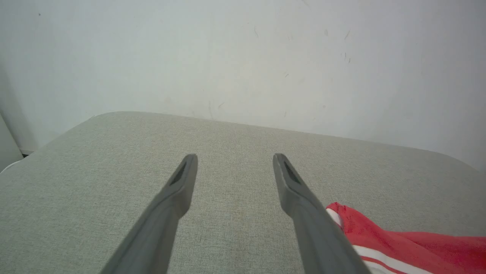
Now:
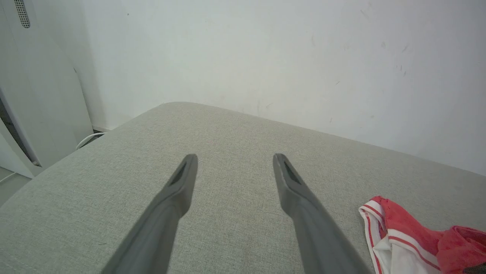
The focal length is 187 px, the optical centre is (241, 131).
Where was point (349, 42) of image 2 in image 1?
[294, 32]
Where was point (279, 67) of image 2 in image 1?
[226, 63]
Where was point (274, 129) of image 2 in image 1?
[223, 133]
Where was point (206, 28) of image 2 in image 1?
[137, 25]
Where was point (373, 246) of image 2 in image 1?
hidden
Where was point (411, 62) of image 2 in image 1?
[355, 49]
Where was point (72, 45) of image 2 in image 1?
out of view
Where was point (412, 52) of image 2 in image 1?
[354, 39]
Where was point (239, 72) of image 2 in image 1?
[182, 72]
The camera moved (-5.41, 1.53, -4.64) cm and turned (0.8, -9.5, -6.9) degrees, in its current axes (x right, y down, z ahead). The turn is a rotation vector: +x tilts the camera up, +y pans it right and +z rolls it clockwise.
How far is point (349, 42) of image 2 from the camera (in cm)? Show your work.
Same point in image 1: (294, 32)
Lens distortion: small
Corrected for the turn = (294, 32) rotated by (-0.8, 9.5, 6.9) degrees = (341, 38)
Disparity in x = 341 - 349 = -8 px, too small to triangulate
Depth by eye ≈ 54.0 cm
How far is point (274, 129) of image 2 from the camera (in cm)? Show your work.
Same point in image 1: (223, 133)
Lens distortion: small
Corrected for the turn = (223, 133) rotated by (-0.8, 9.5, 6.9) degrees = (254, 135)
Disparity in x = 254 - 274 = -20 px
Pixels from centre = 254 - 241 = 13 px
Depth = (focal length · move right - pixels from centre · move ahead) / disparity = (187 · (-5.41) - 13 · (-4.64)) / (-20) = (-1011.67 - (-60.32)) / (-20) = -951.35 / (-20) = 47.6 cm
